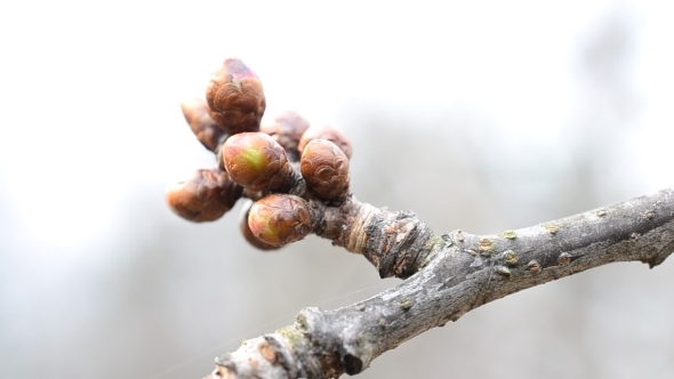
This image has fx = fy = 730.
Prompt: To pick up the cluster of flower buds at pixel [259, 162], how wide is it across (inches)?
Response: 0.5

